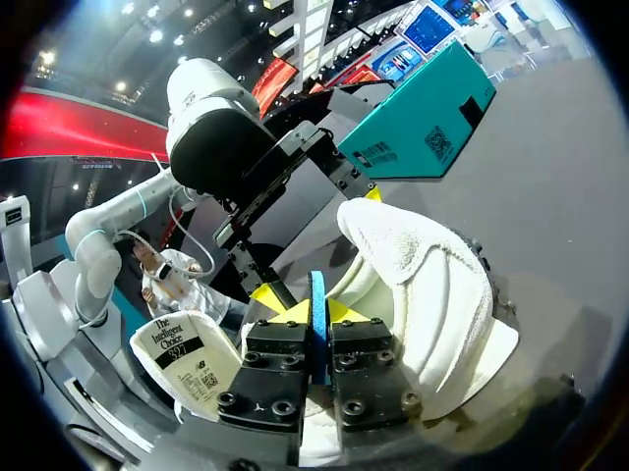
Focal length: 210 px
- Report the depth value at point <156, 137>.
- 412.5 centimeters.
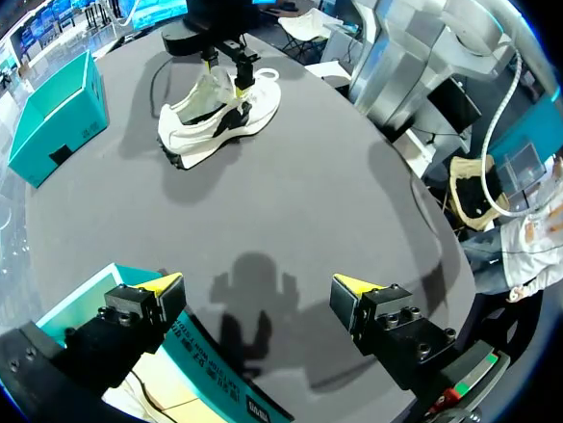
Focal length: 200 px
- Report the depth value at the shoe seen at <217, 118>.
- 30.7 centimeters.
